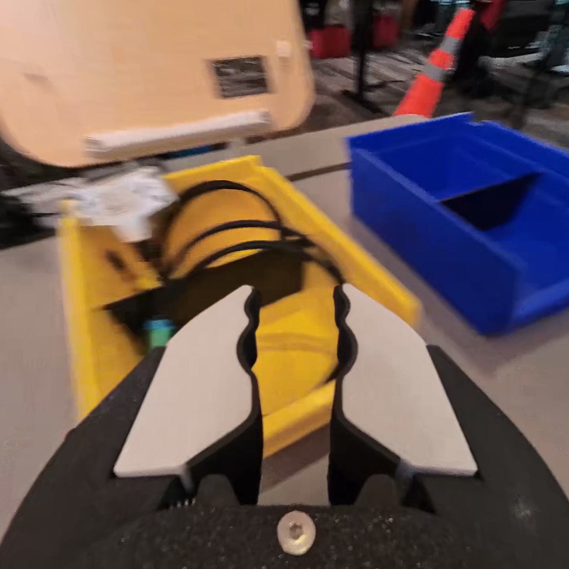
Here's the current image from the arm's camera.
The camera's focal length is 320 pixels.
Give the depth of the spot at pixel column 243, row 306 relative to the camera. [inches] Close to 4.4 inches.
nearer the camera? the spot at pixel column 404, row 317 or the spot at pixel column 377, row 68 Going with the spot at pixel column 404, row 317.
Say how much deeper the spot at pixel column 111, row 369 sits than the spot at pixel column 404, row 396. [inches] The spot at pixel column 111, row 369 is 5.9 inches farther back.
